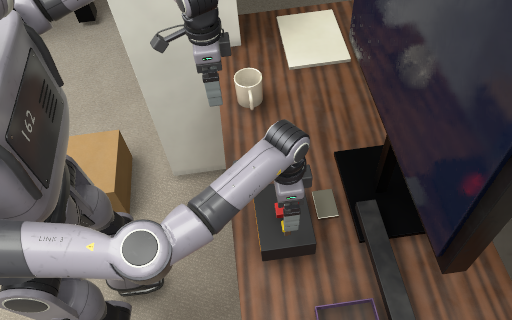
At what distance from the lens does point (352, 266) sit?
1053 millimetres

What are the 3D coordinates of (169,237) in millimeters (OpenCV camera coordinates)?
(-124, 111, 627)

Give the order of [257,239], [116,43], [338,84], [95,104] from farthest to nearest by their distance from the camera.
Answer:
1. [116,43]
2. [95,104]
3. [338,84]
4. [257,239]

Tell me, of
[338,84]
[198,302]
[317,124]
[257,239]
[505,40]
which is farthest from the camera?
[198,302]

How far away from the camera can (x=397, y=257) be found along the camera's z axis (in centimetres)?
105.9

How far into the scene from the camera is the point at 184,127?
1.871 metres

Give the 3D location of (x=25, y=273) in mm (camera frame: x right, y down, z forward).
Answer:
(-318, 157, 603)

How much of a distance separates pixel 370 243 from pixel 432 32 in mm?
536

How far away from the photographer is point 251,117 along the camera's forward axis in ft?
4.442

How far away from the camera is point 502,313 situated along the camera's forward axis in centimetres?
96.8

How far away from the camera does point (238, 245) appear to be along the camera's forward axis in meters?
1.103

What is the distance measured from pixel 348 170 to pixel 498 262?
419 mm

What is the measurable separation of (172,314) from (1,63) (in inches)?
51.24

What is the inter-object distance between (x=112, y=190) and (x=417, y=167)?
1397mm

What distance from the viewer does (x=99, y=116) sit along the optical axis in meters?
2.415

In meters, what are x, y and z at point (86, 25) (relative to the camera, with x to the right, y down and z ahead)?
(-1.130, -0.897, 2.913)

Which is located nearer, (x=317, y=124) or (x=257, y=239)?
(x=257, y=239)

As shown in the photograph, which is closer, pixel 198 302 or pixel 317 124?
pixel 317 124

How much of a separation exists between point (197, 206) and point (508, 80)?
1.423ft

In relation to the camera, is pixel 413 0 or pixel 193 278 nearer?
pixel 413 0

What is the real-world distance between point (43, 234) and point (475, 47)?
625 mm

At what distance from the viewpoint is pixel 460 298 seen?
0.993m

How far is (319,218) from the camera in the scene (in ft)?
3.679
